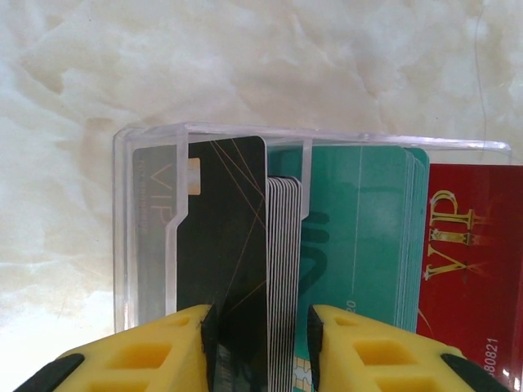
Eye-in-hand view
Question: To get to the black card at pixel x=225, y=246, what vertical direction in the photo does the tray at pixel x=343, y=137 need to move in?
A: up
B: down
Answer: B

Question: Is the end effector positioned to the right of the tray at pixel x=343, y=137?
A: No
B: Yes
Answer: A

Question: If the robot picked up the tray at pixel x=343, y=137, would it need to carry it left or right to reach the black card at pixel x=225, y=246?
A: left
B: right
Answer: A

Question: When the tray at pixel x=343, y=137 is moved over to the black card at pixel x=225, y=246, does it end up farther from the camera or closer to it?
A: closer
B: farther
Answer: A

